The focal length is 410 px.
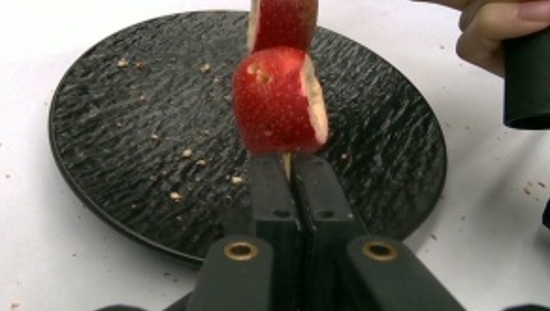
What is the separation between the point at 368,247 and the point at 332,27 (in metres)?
0.307

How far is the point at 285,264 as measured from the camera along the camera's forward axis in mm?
79

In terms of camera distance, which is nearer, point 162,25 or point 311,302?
point 311,302

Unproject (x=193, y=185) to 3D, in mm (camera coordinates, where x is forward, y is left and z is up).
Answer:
(188, 39, -14)

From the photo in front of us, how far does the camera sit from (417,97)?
253 millimetres

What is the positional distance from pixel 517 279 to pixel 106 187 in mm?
191

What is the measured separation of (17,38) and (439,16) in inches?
14.21

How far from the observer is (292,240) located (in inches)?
3.10

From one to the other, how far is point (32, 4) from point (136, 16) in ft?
0.260

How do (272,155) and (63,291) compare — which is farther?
(63,291)

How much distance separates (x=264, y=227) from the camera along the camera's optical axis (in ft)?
0.255

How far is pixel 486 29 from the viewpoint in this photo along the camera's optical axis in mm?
164

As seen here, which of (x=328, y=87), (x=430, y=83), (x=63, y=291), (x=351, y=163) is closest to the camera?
(x=63, y=291)

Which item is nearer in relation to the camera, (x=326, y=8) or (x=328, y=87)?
(x=328, y=87)

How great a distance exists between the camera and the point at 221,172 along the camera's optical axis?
0.200 m

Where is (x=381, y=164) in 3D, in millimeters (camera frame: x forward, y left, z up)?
(217, -55, -5)

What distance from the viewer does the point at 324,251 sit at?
7.8 centimetres

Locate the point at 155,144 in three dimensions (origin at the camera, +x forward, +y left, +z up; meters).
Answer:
(0.205, 0.061, 0.006)

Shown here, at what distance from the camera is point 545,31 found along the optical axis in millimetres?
156

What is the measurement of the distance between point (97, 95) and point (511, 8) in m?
0.194

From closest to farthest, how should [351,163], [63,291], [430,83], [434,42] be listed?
1. [63,291]
2. [351,163]
3. [430,83]
4. [434,42]

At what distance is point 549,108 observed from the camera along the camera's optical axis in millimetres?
149
